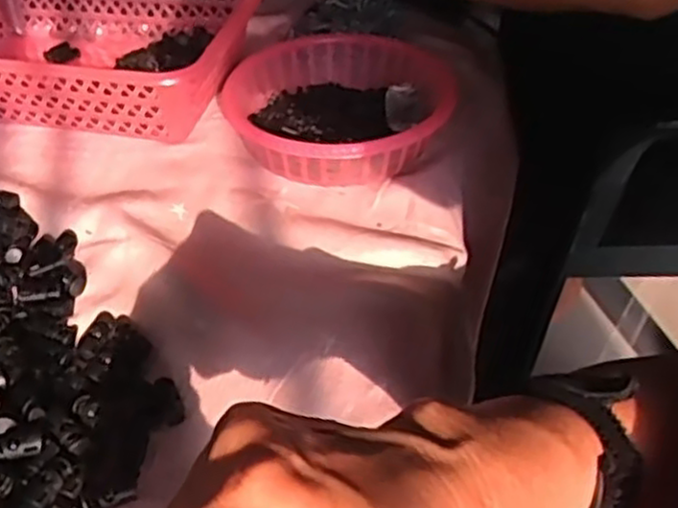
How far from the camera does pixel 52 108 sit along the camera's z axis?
0.576 metres

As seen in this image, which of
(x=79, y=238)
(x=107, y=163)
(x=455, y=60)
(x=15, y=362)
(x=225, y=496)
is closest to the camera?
(x=225, y=496)

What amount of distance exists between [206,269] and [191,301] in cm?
3.0

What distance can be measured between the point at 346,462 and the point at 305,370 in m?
0.200

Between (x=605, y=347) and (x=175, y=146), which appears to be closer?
(x=175, y=146)

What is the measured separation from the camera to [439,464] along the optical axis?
0.246m

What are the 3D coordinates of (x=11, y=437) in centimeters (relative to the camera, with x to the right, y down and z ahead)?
(-16.4, 9.2, 35.1)

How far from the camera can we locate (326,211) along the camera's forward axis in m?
0.528

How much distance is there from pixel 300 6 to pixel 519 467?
63.9cm

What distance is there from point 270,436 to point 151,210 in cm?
32.9

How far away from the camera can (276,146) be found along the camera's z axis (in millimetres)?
515

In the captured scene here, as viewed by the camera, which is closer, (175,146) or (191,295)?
(191,295)

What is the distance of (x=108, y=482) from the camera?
360 mm

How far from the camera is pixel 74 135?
0.591 meters

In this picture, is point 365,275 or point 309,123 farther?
point 309,123

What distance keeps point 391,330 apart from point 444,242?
8.7cm

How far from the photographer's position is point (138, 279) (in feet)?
1.534

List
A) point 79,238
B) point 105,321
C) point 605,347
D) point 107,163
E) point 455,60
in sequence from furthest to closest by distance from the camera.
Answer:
point 605,347
point 455,60
point 107,163
point 79,238
point 105,321

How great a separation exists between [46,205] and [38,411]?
0.202 m

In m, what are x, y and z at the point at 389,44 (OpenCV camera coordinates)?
(0.038, -0.167, 0.609)

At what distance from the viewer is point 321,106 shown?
1.981 ft

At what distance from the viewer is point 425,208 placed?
52.9cm

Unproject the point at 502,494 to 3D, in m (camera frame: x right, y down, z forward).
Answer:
(0.052, 0.078, 0.249)
